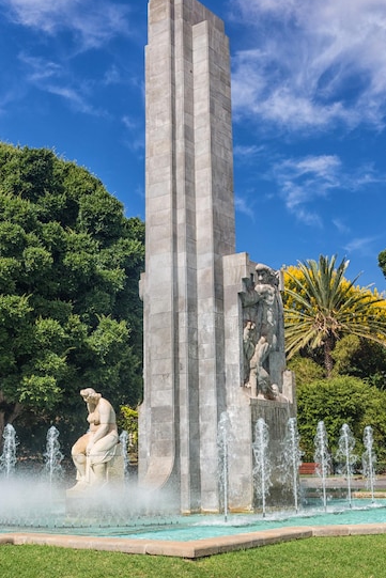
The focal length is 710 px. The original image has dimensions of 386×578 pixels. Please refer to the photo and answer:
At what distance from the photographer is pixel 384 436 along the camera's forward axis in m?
38.6

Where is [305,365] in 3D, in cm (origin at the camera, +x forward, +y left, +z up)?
(4354, -686, -471)

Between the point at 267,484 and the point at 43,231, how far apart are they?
15662 mm

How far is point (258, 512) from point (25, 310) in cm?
1254

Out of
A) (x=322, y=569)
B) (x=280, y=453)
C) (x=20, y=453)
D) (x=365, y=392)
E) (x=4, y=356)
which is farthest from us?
(x=365, y=392)

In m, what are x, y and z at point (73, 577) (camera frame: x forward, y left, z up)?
(7.17, 1.21, -2.93)

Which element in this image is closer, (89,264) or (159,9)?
(159,9)

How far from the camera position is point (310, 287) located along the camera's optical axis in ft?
153

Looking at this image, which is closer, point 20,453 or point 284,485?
point 284,485

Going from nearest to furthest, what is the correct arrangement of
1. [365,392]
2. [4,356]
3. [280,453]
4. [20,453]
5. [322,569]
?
[322,569], [280,453], [4,356], [20,453], [365,392]

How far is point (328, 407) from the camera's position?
1444 inches

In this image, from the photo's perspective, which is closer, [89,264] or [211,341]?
[211,341]

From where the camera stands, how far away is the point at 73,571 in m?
7.40

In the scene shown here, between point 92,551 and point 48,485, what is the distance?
49.4ft

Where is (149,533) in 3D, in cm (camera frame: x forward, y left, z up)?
(1126, 70, -389)

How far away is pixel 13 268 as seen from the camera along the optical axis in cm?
2567

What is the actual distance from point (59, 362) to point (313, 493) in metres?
9.92

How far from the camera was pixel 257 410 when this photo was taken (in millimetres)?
16002

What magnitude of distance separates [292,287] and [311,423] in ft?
49.8

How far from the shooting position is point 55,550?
27.9 ft

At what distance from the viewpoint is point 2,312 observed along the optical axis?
2436 centimetres

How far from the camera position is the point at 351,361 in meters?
45.6

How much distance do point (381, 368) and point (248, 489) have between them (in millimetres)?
33504
